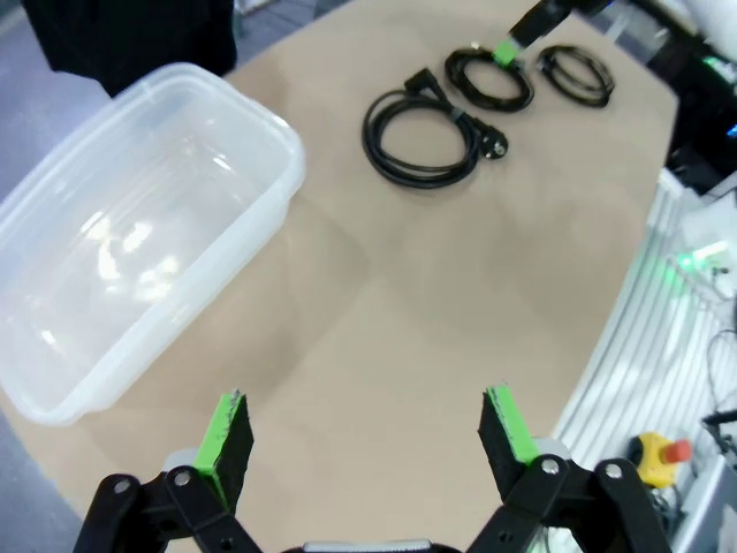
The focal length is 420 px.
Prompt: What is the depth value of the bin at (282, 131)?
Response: 349 mm

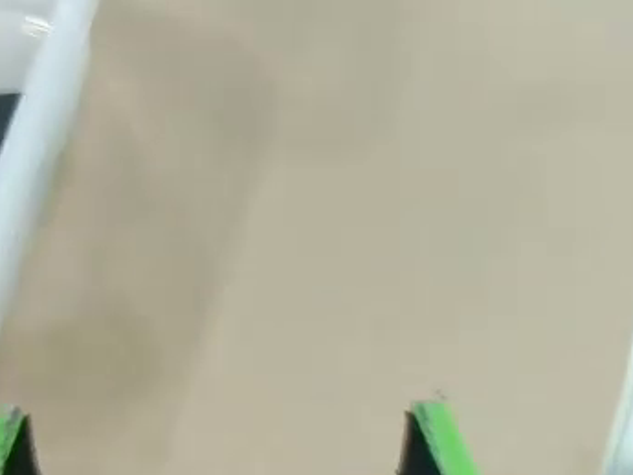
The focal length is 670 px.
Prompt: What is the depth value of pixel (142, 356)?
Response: 344 mm

